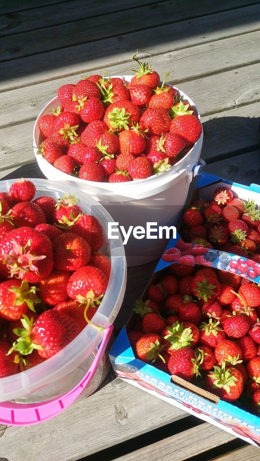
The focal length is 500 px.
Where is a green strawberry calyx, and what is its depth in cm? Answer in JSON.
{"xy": [21, 260], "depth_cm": 51.2}
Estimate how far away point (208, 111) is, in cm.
98.2
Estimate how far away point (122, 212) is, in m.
0.685
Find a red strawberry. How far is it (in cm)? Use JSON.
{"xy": [163, 95], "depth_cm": 70.9}
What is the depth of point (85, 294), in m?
0.542
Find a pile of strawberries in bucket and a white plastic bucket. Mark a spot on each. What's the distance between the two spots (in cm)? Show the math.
Pile of strawberries in bucket: at (118, 128), depth ≈ 68.3 cm
White plastic bucket: at (136, 192), depth ≈ 64.5 cm
Difference across the image ≈ 9.5 cm
Depth difference = 68.3 - 64.5 = 3.8 cm
Distance = √(difference across the image² + depth difference²) = √(9.5² + 3.8²) = 10.2 cm
